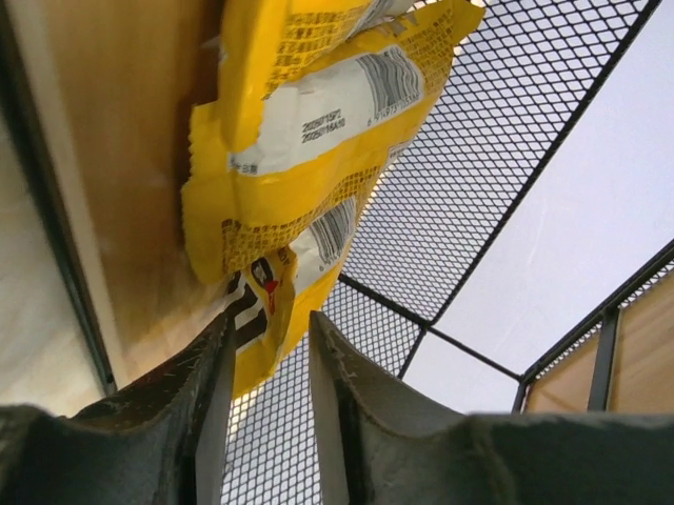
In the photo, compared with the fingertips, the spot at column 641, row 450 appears lower.
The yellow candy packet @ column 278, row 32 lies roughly 94 millimetres from the fingertips.
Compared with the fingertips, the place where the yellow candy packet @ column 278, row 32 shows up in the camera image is higher.
